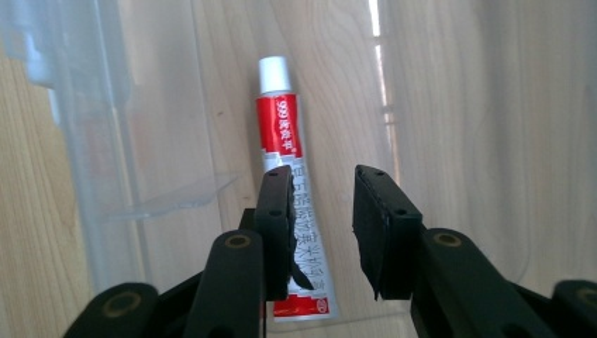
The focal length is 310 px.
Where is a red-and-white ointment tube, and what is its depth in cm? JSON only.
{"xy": [310, 304], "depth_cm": 15.4}
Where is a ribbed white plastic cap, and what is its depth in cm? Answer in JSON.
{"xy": [275, 79], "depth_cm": 13.7}
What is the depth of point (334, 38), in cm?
15.8
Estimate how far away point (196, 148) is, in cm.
15.8
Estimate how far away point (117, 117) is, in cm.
15.4
